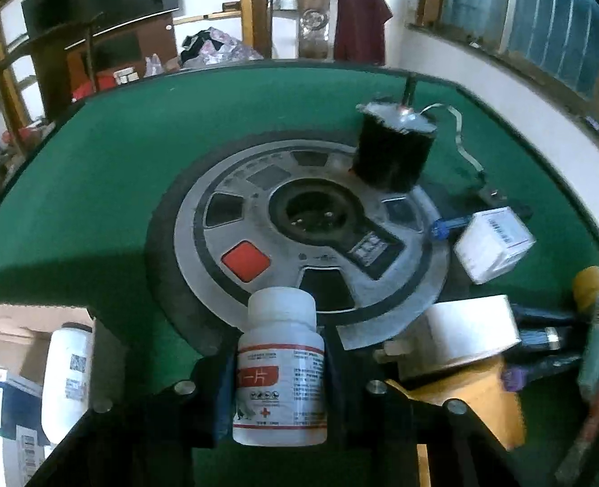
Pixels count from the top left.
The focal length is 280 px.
Query: Which is closer to the camera if you compare the surface at (352, 142) and the surface at (299, 101)?
Result: The surface at (352, 142)
Query: Which is closer to the camera if you compare the surface at (196, 185) and the surface at (307, 300)?
Result: The surface at (307, 300)
Query: Which is closer to the camera if you compare the surface at (452, 130) and the surface at (303, 40)?
Result: The surface at (452, 130)
Query: How far is the surface at (335, 106) from where the picture was taken? Roughly is fine.
Result: 12 in
Query: How far do you reckon the surface at (303, 40) is from the surface at (307, 300)? Roughly is fine.
Result: 45 in
Query: Say how far the surface at (352, 142) is from the surface at (452, 130). Roughly is fine.
Result: 7 in
Query: What distance separates the surface at (196, 185) from the surface at (335, 106)? Roughly is fine.
Result: 8 in
